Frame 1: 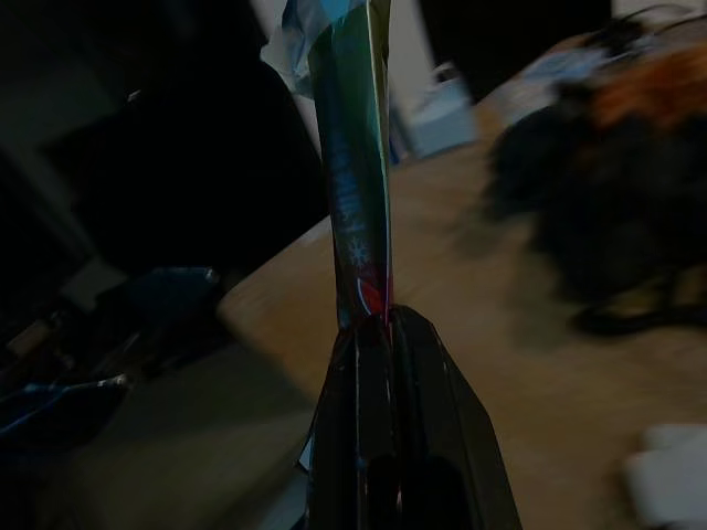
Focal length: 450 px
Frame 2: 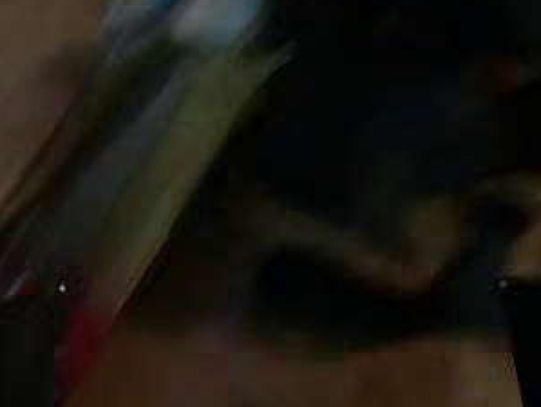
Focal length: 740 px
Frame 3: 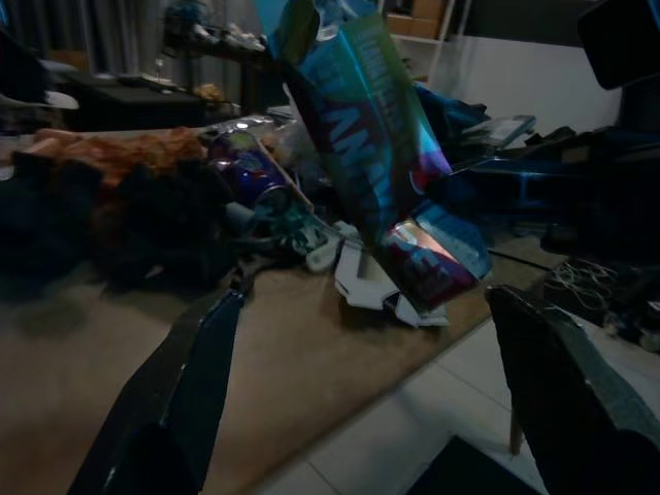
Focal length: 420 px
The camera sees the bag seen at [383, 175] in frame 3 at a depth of 7.9 inches.
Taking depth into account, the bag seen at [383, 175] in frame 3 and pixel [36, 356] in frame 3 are 9.0 inches apart.
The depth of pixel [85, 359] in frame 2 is 4.9 inches.
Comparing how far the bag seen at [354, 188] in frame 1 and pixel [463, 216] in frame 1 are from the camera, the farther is pixel [463, 216] in frame 1.
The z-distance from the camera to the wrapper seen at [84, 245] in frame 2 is 4.9 inches.
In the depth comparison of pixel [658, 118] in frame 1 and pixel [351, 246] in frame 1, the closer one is pixel [351, 246] in frame 1.
